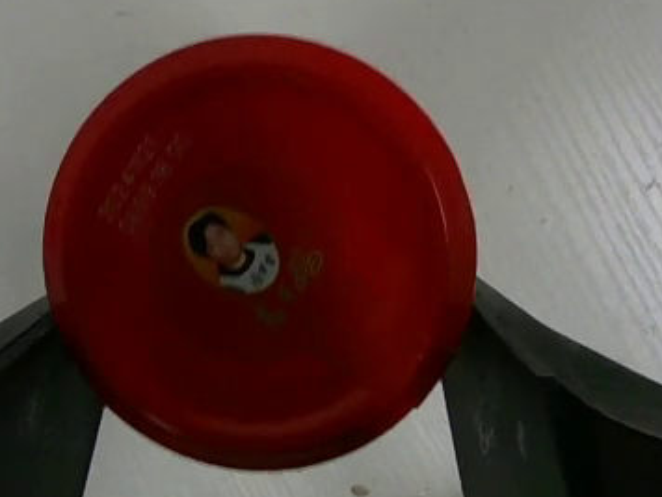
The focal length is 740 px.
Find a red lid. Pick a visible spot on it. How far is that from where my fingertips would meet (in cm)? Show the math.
Where the fingertips would meet: at (275, 283), depth ≈ 14.9 cm
Red lid: at (263, 228), depth ≈ 11.3 cm
Forward = object depth - fingertip depth = 11.3 - 14.9 = -3.6 cm
Right of the fingertips ≈ -0.1 cm
Down from the fingertips ≈ -1.3 cm
Straight-line distance = sqrt(forward^2 + right^2 + down^2) = sqrt((-3.6)^2 + (-0.1)^2 + (-1.3)^2) = 3.8 cm
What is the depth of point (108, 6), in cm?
25.4
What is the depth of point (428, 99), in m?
0.24
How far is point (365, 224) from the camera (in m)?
0.11
